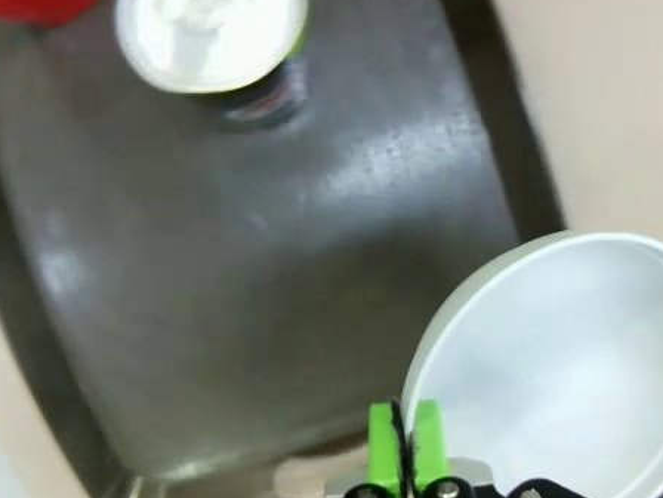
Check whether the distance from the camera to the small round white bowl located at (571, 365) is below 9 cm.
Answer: No.
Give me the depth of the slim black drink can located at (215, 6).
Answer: I'd estimate 12.2 cm.
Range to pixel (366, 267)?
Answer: The depth is 26.0 cm.
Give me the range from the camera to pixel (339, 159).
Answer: About 24.7 cm from the camera.
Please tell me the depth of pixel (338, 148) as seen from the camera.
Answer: About 24.6 cm.
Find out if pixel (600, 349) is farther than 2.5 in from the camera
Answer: Yes.
